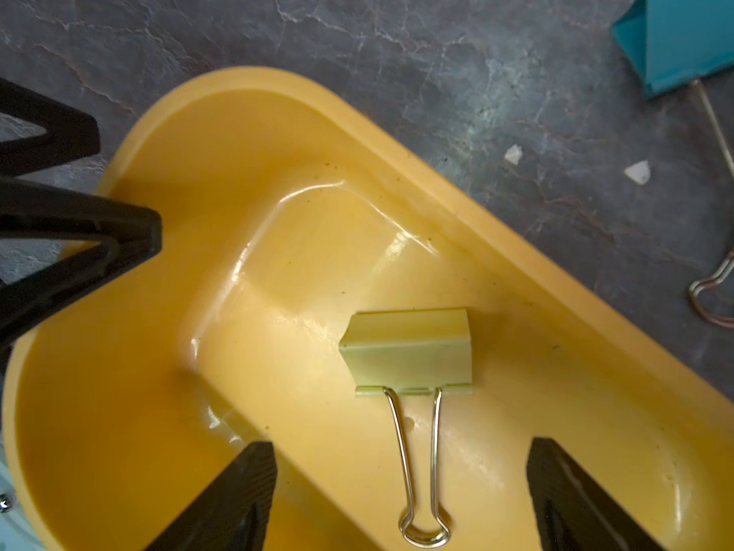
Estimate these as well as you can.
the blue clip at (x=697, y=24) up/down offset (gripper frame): up 11 centimeters
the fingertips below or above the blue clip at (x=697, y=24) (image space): below
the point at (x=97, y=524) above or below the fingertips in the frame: below
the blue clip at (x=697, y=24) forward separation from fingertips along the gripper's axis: 8 centimeters
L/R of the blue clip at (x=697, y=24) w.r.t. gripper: right
